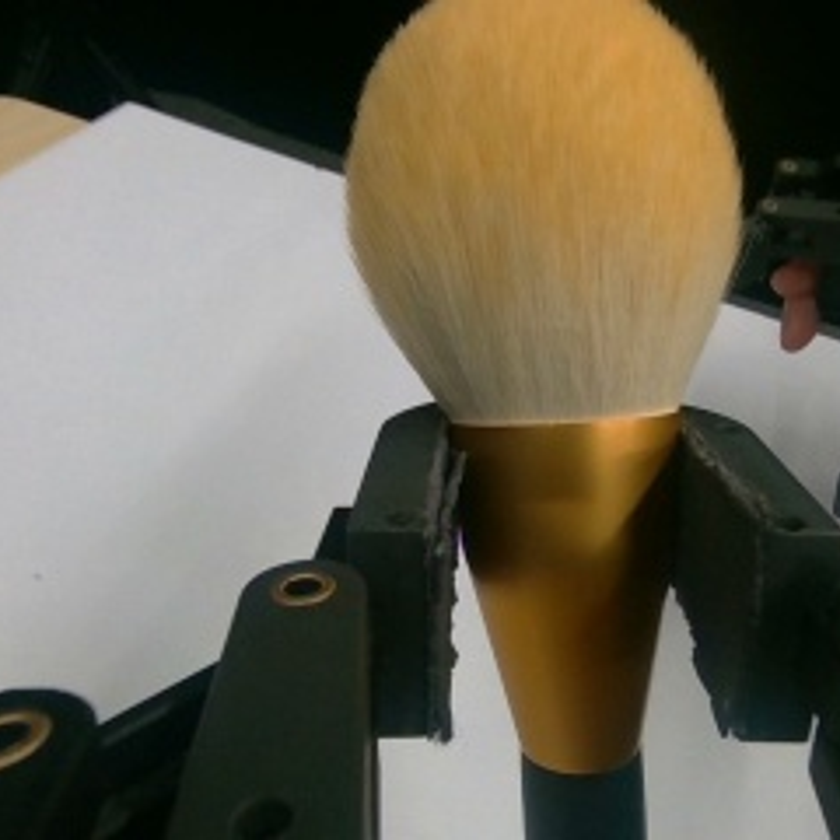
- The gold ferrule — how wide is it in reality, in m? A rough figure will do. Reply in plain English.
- 0.02 metres
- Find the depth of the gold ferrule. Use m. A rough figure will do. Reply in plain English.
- Maybe 0.08 metres.
